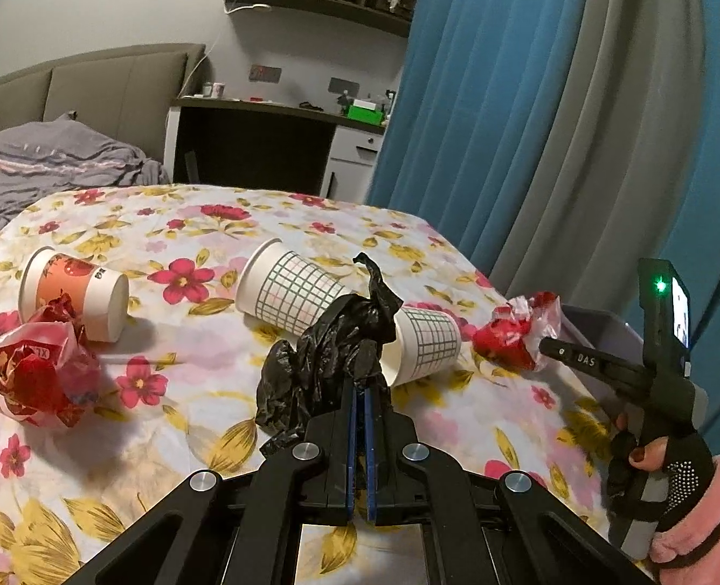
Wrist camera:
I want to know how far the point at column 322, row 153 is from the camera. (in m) Roughly 1.367 m from the viewpoint.
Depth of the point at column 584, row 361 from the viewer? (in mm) 198 mm or so.
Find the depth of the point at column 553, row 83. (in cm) About 48.4 cm.
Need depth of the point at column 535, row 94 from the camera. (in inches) About 20.9 in.
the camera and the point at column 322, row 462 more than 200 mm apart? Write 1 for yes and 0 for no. 0
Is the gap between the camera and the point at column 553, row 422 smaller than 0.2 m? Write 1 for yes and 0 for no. 0
